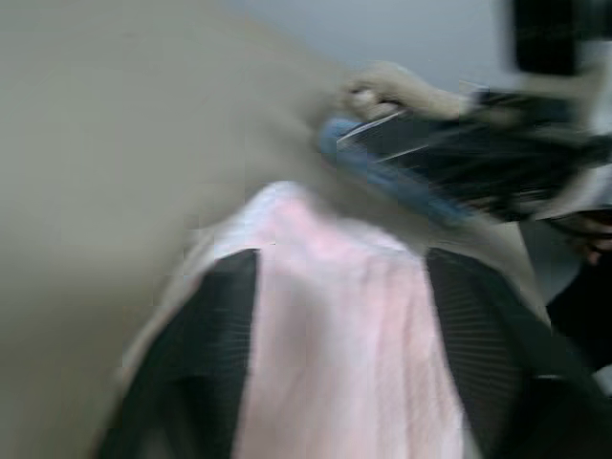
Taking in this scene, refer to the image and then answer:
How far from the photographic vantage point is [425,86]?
341 millimetres

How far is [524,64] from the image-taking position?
0.172 m

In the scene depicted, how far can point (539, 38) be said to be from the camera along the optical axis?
0.524ft

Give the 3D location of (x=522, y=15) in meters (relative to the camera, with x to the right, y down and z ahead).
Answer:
(0.093, -0.093, 0.160)

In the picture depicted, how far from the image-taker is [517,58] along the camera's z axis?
0.172 metres

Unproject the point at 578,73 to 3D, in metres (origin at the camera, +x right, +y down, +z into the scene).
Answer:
(0.118, -0.069, 0.161)

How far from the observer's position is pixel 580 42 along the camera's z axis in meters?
0.153

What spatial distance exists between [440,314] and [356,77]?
291mm

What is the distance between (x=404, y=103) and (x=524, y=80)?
17.3 centimetres

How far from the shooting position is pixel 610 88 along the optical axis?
0.516 feet

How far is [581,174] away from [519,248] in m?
0.253

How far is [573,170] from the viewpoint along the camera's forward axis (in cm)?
16.5

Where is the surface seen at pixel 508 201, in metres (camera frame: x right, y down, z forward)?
(0.095, -0.014, 0.177)

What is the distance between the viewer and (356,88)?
339 millimetres

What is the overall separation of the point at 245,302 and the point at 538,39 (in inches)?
6.65

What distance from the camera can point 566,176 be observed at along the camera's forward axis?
0.167 meters
